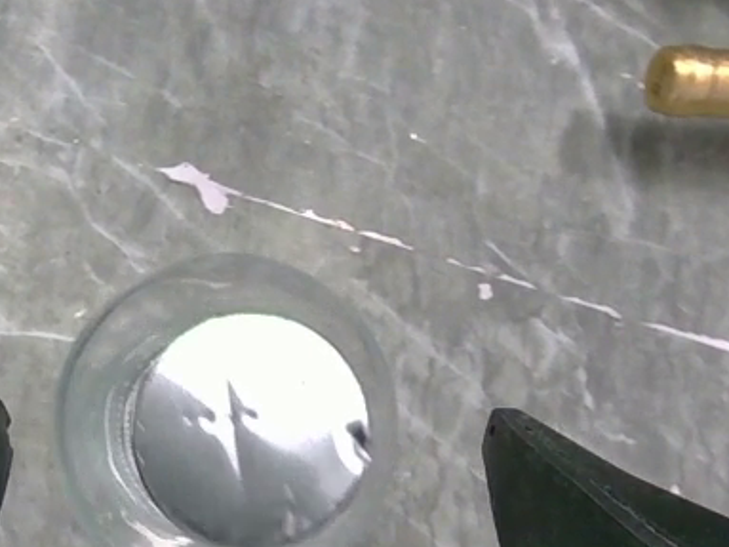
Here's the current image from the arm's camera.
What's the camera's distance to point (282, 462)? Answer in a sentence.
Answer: The distance from the camera to point (282, 462) is 111 mm.
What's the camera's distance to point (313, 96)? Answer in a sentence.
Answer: The distance from the camera to point (313, 96) is 374 mm.
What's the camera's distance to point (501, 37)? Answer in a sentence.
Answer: The distance from the camera to point (501, 37) is 398 mm.
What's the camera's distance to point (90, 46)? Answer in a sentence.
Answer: The distance from the camera to point (90, 46) is 358 mm.
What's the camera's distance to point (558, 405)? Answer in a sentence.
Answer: The distance from the camera to point (558, 405) is 372 mm.
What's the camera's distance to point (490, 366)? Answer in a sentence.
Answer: The distance from the camera to point (490, 366) is 369 mm.
